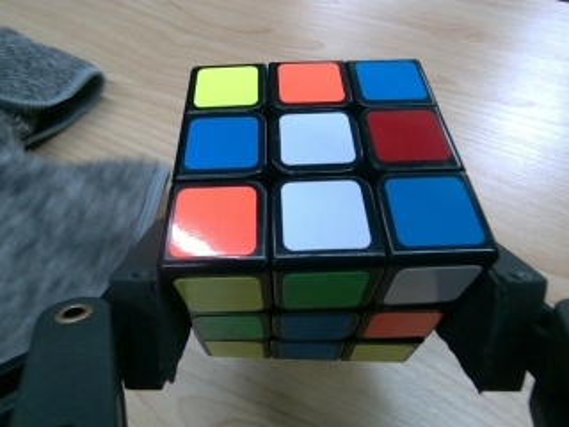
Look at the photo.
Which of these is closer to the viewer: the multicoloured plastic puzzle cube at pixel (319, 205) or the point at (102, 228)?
Of the multicoloured plastic puzzle cube at pixel (319, 205) and the point at (102, 228), the camera is closer to the multicoloured plastic puzzle cube at pixel (319, 205).
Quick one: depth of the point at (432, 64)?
The z-distance from the camera to the point at (432, 64) is 24.6 centimeters.
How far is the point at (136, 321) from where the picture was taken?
Relative to the camera, the point at (136, 321) sits at a depth of 6.8 centimeters.
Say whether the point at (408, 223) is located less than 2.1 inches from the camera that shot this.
No.
